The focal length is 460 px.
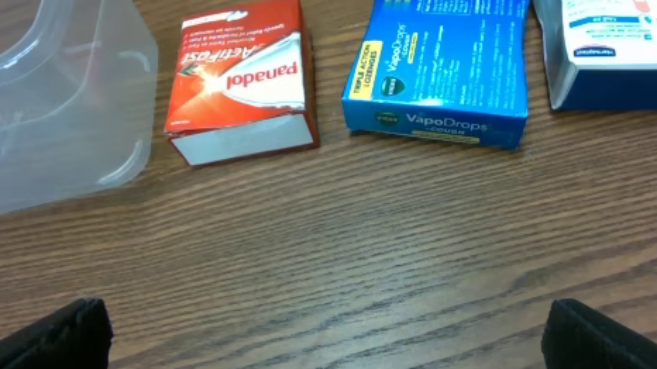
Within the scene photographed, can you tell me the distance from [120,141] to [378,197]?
0.420 feet

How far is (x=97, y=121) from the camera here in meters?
0.202

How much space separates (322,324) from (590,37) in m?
0.164

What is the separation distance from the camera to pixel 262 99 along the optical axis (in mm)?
215

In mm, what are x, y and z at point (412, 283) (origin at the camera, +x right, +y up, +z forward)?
(34, -41, 191)

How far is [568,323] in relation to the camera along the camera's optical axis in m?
0.088

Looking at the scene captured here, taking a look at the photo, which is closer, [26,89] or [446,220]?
[26,89]

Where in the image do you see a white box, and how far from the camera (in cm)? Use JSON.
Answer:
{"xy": [649, 3], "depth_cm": 19.5}

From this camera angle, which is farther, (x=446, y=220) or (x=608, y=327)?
(x=446, y=220)

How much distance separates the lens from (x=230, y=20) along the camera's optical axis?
0.248 m

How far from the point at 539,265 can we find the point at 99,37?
0.714 feet

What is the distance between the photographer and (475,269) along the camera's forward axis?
0.190 meters

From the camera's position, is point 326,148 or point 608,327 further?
point 326,148

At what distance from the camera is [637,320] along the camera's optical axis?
0.564 ft

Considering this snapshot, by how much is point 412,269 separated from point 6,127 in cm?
17.9

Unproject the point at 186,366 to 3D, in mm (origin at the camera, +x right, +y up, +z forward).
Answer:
(-58, -75, 190)

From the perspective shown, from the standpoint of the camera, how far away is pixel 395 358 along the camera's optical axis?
179 mm

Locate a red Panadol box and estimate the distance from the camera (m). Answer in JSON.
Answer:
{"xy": [238, 83], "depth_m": 0.222}

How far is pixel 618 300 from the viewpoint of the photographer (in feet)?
0.578
